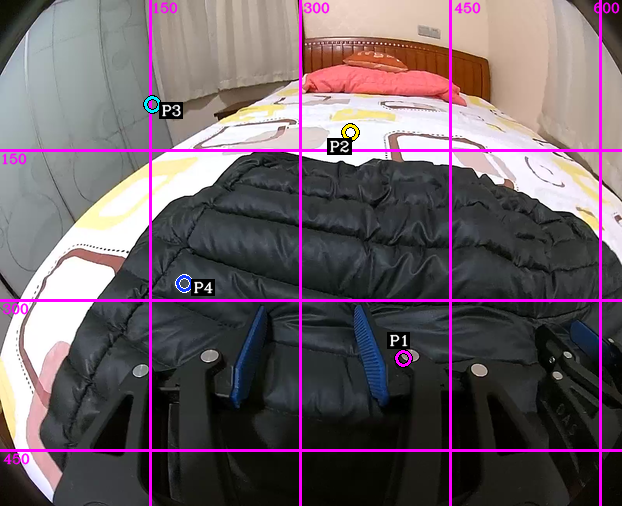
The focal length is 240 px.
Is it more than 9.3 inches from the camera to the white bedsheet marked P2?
Yes
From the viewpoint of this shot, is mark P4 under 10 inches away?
Yes
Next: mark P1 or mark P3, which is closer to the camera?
Mark P1
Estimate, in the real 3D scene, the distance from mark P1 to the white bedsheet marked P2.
19.3 inches
